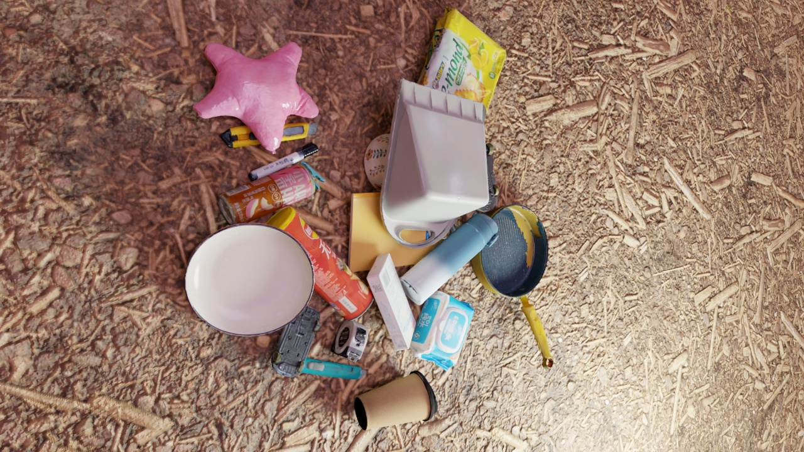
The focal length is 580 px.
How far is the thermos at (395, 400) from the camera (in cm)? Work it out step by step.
Edges: (358, 422), (433, 390)
Actual span across the line of sight ≈ 14.8 cm
Apparent span = sqrt((433 - 358)^2 + (422 - 390)^2) = 82 px
Distance from the camera = focal length * actual span / apparent span = 580 * 14.8 / 82 = 104.7 cm
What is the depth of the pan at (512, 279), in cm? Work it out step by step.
Edges: (536, 215), (543, 365)
Actual span across the line of sight ≈ 32.0 cm
Apparent span = sqrt((543 - 536)^2 + (365 - 215)^2) = 150 px
Distance from the camera = focal length * actual span / apparent span = 580 * 32.0 / 150 = 123.7 cm
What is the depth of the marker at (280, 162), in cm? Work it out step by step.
Edges: (249, 179), (317, 146)
Actual span across the line of sight ≈ 12.6 cm
Apparent span = sqrt((317 - 249)^2 + (179 - 146)^2) = 76 px
Distance from the camera = focal length * actual span / apparent span = 580 * 12.6 / 76 = 96.2 cm
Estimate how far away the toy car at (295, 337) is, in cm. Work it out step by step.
Edges: (310, 306), (281, 375)
Actual span across the line of sight ≈ 12.4 cm
Apparent span = sqrt((310 - 281)^2 + (375 - 306)^2) = 75 px
Distance from the camera = focal length * actual span / apparent span = 580 * 12.4 / 75 = 95.9 cm
